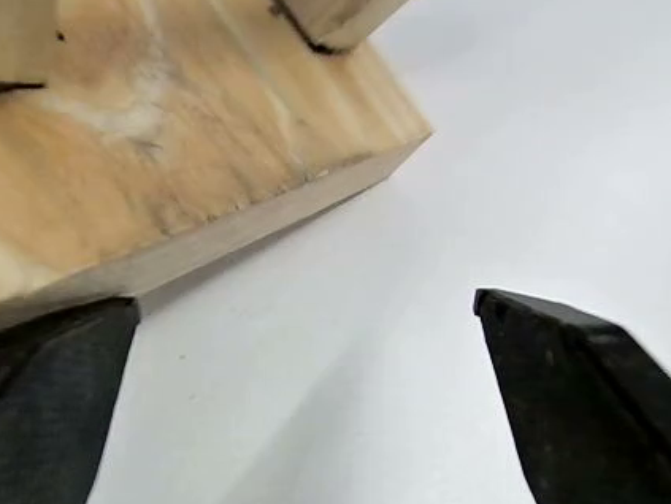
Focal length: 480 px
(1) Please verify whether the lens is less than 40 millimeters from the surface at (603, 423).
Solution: no
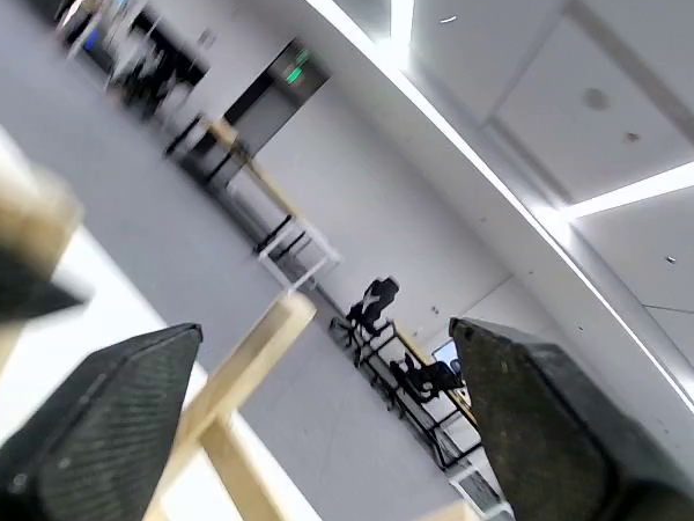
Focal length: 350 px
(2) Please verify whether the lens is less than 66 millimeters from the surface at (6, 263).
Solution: no
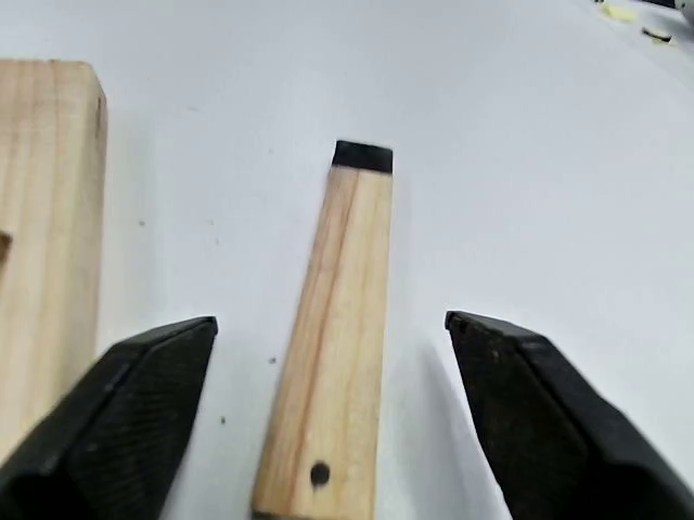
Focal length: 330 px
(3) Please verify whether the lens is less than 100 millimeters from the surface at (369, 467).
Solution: yes
